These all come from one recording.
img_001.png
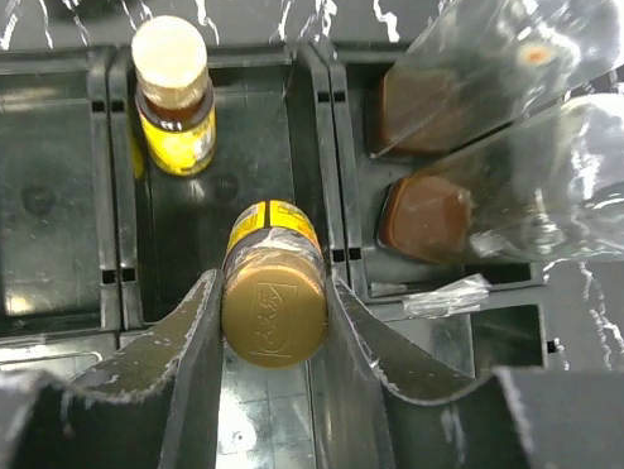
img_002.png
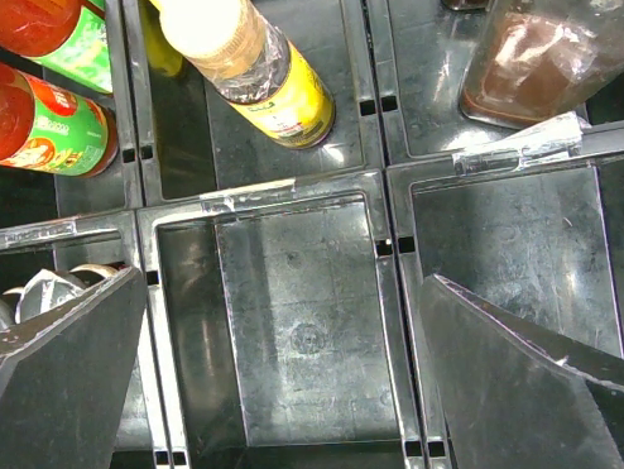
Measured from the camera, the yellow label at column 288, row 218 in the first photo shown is 15.8 cm away.
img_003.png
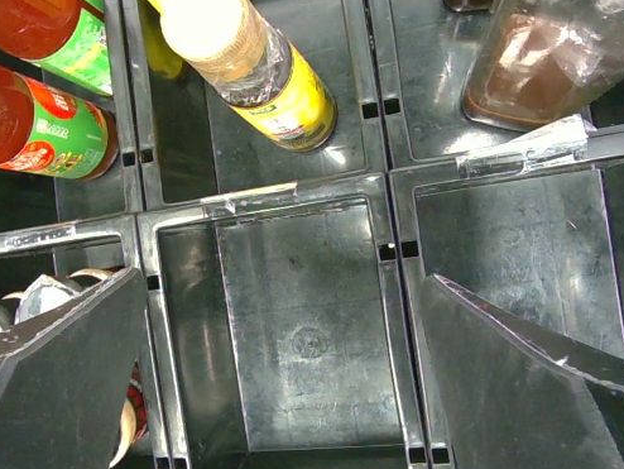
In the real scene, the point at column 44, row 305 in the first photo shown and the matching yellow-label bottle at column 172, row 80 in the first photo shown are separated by 19.9 cm, point to point.
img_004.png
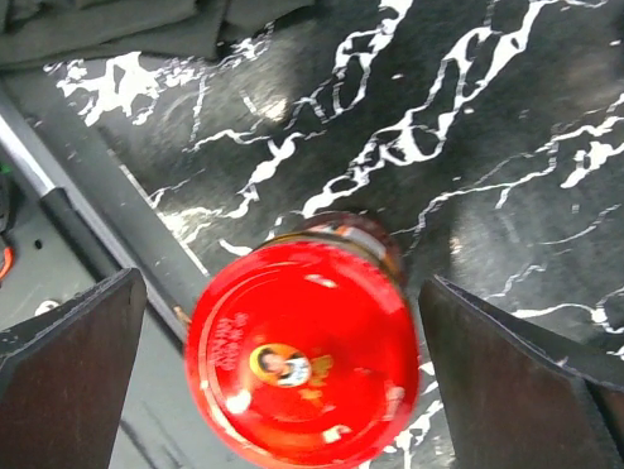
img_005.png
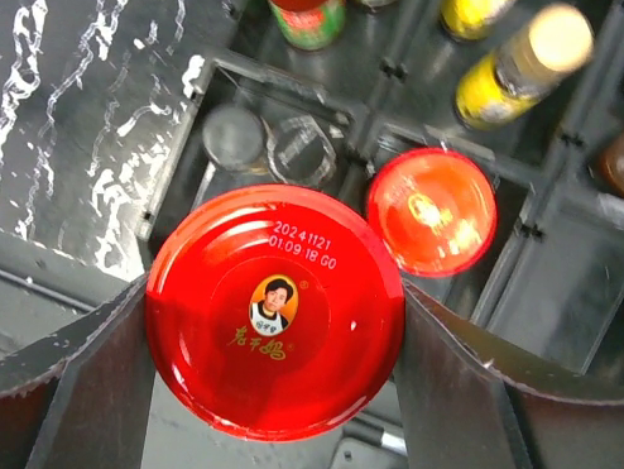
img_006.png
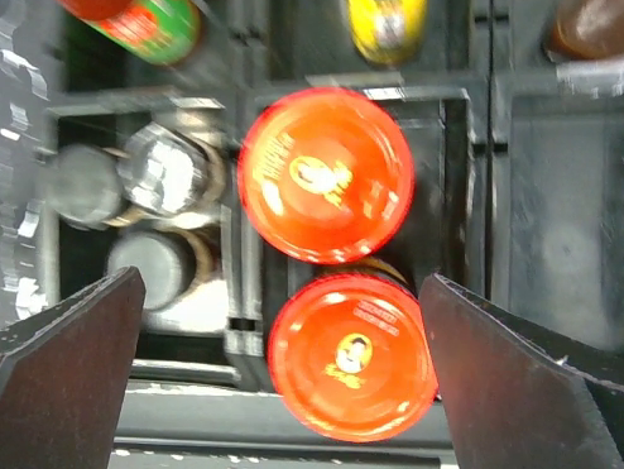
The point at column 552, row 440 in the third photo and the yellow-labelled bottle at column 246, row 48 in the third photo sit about 14.2 cm from each other.
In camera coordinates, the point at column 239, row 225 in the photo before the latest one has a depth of 11.9 cm.
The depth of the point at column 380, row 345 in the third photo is 29.3 cm.
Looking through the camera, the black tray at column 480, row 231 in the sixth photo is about 24.0 cm away.
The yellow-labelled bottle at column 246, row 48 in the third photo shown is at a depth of 16.5 cm.
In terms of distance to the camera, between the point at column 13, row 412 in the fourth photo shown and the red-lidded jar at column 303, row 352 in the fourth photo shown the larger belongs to the red-lidded jar at column 303, row 352 in the fourth photo shown.
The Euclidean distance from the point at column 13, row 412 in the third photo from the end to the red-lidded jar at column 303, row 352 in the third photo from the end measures 6.8 cm.
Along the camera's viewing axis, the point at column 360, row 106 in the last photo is 18.4 cm out.
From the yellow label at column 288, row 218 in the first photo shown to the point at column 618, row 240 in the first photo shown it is 12.4 cm.
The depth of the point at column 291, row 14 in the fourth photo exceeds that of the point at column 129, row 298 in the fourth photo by 11.9 cm.
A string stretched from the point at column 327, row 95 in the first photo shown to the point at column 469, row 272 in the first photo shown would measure 14.9 cm.
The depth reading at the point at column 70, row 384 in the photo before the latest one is 7.4 cm.
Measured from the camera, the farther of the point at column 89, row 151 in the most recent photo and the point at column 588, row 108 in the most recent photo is the point at column 588, row 108 in the most recent photo.
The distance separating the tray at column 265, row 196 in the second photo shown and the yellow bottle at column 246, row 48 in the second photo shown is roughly 7.3 cm.
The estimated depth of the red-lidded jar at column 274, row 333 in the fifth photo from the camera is 12.2 cm.
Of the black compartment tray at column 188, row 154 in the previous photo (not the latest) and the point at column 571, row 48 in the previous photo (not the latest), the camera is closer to the point at column 571, row 48 in the previous photo (not the latest).
